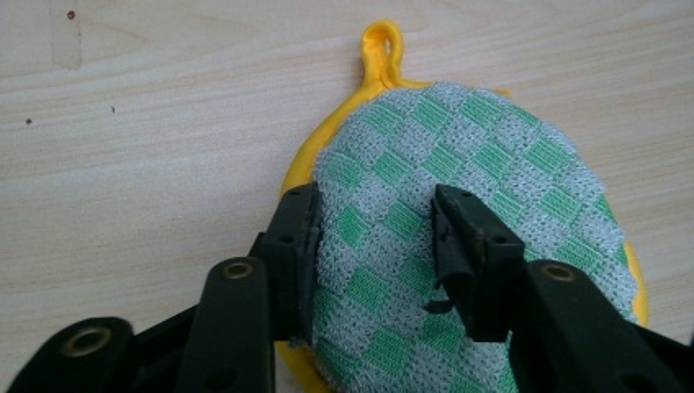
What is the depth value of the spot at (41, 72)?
13 centimeters, roughly.
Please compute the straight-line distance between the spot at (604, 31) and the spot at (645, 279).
Looks like 12 centimeters.
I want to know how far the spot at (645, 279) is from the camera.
14 centimeters or so.
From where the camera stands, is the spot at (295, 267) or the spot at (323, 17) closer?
the spot at (295, 267)
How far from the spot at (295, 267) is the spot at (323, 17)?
Somewhere around 12 centimeters.
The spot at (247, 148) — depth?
It's roughly 13 centimeters from the lens.
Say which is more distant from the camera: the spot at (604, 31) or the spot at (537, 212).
The spot at (604, 31), I'd say.
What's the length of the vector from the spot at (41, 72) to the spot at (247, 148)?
It comes to 8 centimeters.
